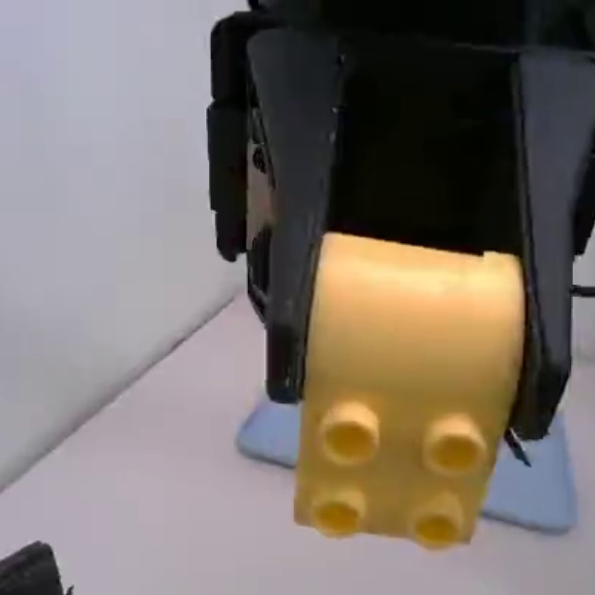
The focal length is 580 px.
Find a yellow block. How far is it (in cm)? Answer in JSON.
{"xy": [416, 327], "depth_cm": 8.3}
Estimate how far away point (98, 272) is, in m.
0.668
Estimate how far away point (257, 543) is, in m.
0.542
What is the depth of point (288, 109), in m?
0.104
